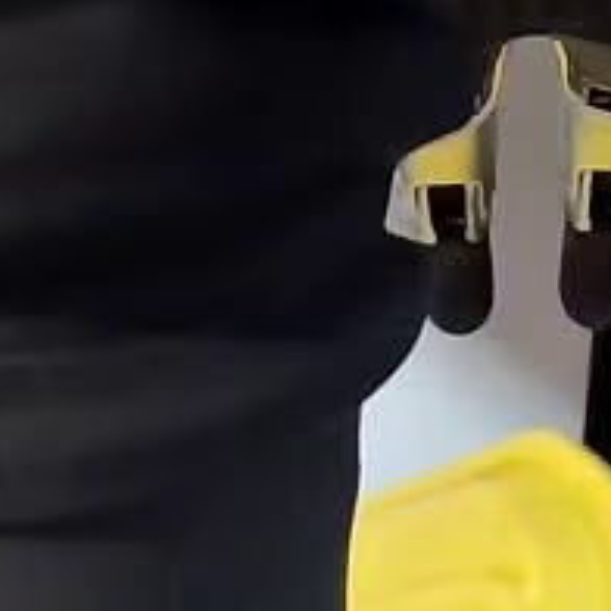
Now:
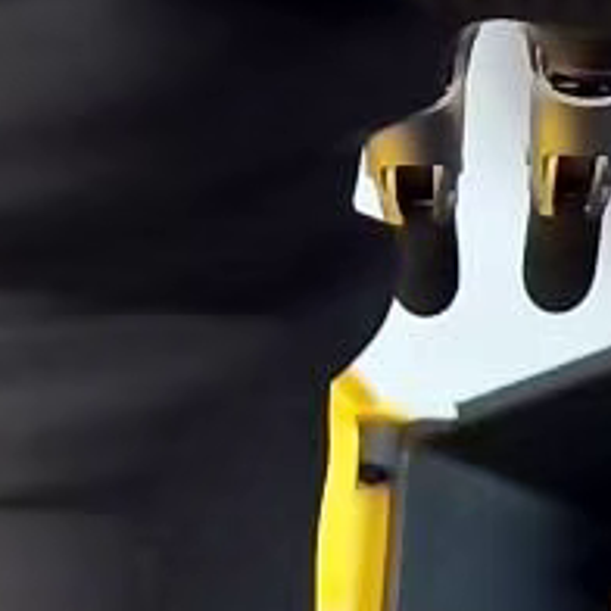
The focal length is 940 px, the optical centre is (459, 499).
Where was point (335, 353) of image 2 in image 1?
on the gripper
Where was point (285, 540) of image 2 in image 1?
on the gripper
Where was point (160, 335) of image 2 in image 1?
on the gripper
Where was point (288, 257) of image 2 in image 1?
on the gripper
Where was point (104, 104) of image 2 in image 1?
on the gripper
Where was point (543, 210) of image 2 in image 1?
on the gripper
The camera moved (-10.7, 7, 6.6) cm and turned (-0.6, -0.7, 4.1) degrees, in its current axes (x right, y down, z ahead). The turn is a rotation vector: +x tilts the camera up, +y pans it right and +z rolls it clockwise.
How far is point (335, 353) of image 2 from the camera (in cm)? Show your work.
In image 1: it moves with the camera, so can't triangulate
Estimated depth ≈ 5.8 cm
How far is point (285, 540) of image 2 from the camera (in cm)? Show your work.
In image 1: it moves with the camera, so can't triangulate
Estimated depth ≈ 6.3 cm
